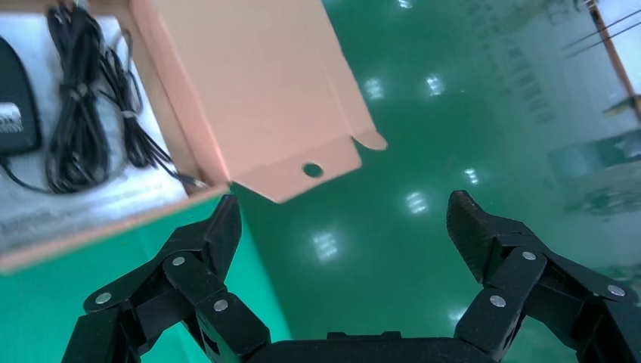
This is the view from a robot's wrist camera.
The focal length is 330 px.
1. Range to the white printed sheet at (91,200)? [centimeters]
about 30.3 cm
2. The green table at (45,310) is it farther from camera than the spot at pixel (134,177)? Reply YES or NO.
NO
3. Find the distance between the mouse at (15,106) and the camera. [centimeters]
about 28.2 cm
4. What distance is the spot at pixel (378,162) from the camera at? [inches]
about 22.7 in
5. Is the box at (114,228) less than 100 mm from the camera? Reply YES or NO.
NO
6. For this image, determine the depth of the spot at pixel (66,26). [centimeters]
about 31.5 cm
